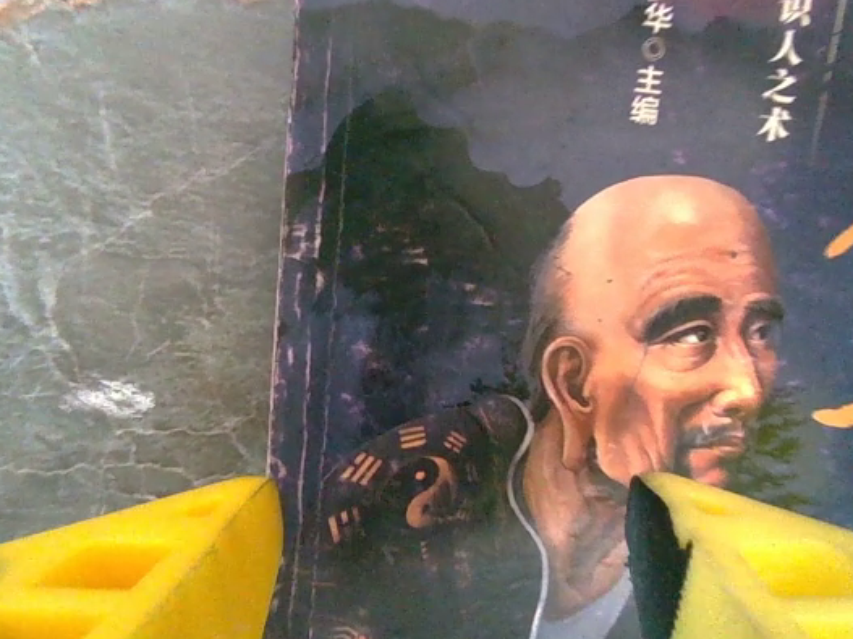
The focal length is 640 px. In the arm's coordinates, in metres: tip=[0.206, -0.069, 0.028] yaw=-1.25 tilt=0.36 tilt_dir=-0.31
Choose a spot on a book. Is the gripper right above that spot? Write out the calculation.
Book: at (625, 219)
Going straight down, the gripper lands at: (438, 487)
Offset right in the image ≈ 0.030 m
Offset up in the image ≈ 0.042 m
Image right, in the arm's axes = (cos(yaw), sin(yaw)) = (cos(-1.25), sin(-1.25)) = (0.315, -0.949)
Image up, in the arm's axes = (-sin(yaw), cos(yaw)) = (0.949, 0.315)
Move = offset right × image right + offset up × image up = 0.030 × (0.315, -0.949) + 0.042 × (0.949, 0.315) = (0.049, -0.015) m
Target = tip + move = (0.206, -0.069) + (0.049, -0.015) = (0.255, -0.084) m
Length of the move = √(0.049² + (-0.015)²) = 0.051 m
Lined up (within 0.02 m)? 0.051 ≥ 0.02, so no
